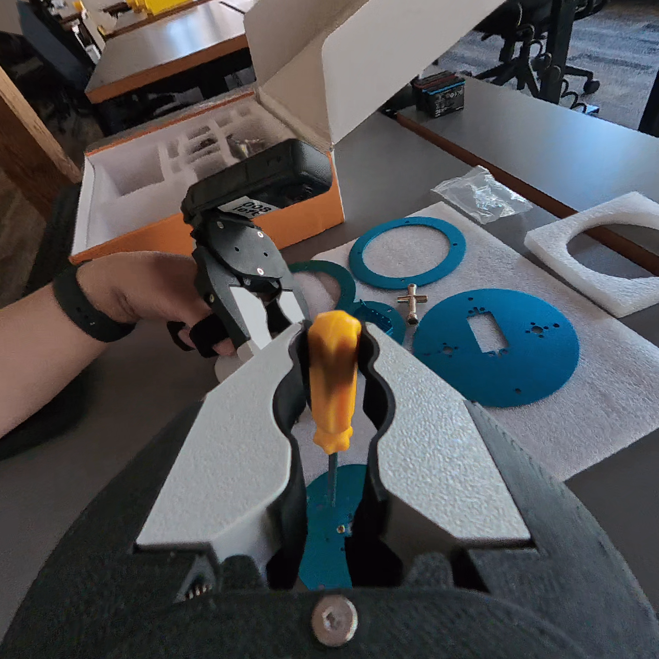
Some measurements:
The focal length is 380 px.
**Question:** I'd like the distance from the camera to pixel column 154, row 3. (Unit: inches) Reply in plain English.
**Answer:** Pixel column 154, row 3 lies at roughly 96.0 inches from the camera.

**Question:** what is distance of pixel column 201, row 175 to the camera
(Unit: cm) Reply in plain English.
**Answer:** Pixel column 201, row 175 has a depth from the camera of 53.1 centimetres.

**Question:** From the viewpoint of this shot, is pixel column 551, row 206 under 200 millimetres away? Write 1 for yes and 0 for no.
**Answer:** 0

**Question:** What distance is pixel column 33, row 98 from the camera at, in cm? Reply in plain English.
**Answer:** Along the camera's viewing axis, pixel column 33, row 98 is 445.1 centimetres out.

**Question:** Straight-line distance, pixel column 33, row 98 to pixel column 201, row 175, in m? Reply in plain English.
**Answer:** distance from pixel column 33, row 98 to pixel column 201, row 175 is roughly 5.466 metres

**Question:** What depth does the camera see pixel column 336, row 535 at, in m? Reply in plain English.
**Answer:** Pixel column 336, row 535 appears at a camera distance of 0.219 metres.

